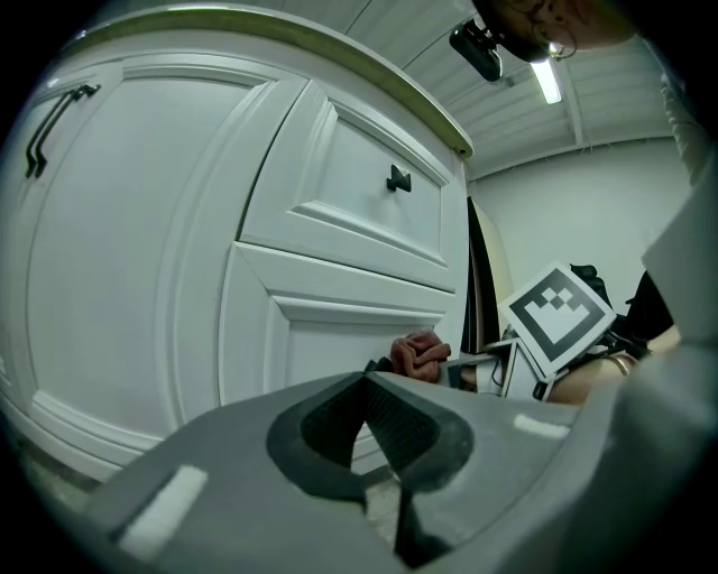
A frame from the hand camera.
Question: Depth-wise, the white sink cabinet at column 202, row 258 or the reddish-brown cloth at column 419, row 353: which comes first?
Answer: The white sink cabinet

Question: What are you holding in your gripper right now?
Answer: I don't appear to be holding anything; there is nothing between my gripper's fingers.

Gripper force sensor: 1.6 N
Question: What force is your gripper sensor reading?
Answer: My gripper force sensor is reading 1.6 N.

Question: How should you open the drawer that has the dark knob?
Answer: Grip the knob firmly and pull it straight outward, slowly and smoothly.

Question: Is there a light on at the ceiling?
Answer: Yes, it is on.

